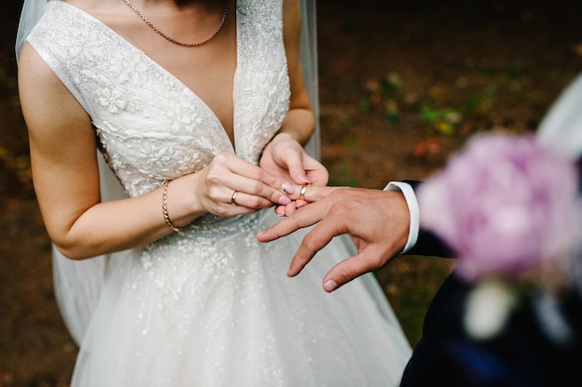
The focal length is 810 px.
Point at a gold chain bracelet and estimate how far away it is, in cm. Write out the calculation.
Location: (165, 208)
Opposite edges: (164, 181), (172, 230)
Size in pixels = √((172 - 164)² + (230 - 181)²) = 50 px
True size ≈ 6.2 cm
Distance from the camera = focal length · true size / size in pixels = 810 · 6.2 / 50 = 100.4 cm
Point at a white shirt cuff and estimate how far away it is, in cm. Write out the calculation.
Location: (411, 210)
Opposite edges: (402, 181), (416, 244)
Size in pixels = √((416 - 402)² + (244 - 181)²) = 65 px
True size ≈ 7.2 cm
Distance from the camera = focal length · true size / size in pixels = 810 · 7.2 / 65 = 89.7 cm
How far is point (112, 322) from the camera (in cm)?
116.4
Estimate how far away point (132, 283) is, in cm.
114.9
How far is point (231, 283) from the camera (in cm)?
113.1
